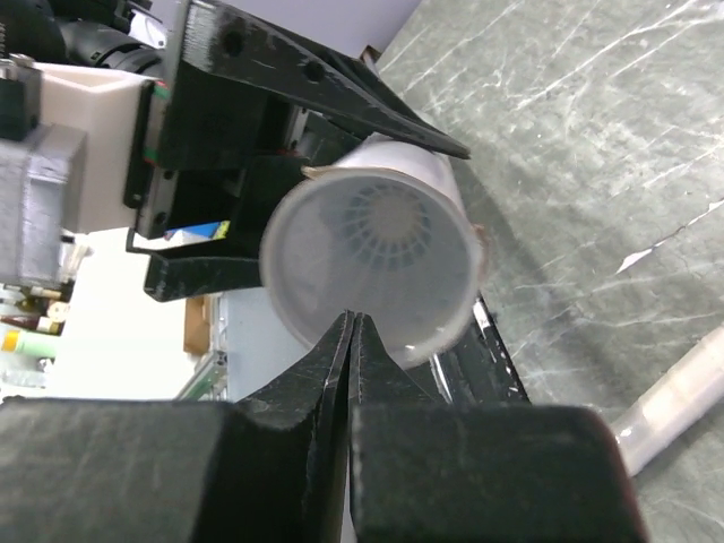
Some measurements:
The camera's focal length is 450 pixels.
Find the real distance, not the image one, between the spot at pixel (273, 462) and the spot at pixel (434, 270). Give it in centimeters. 11.2
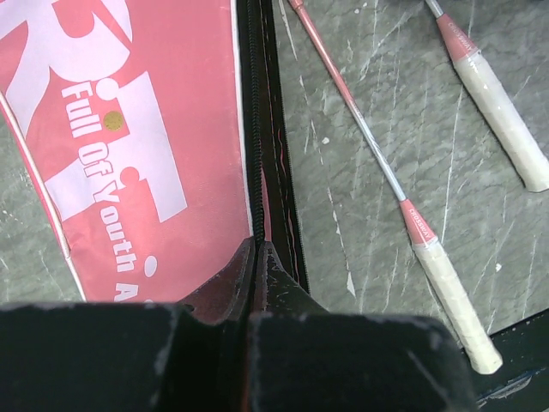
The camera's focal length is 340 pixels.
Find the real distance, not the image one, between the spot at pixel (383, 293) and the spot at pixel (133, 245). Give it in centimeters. 24.0
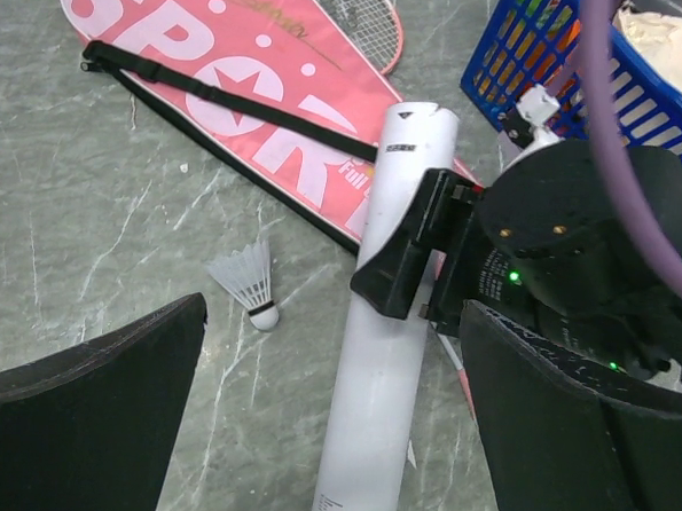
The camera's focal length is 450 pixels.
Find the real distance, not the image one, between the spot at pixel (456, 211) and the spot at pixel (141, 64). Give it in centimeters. 37.2
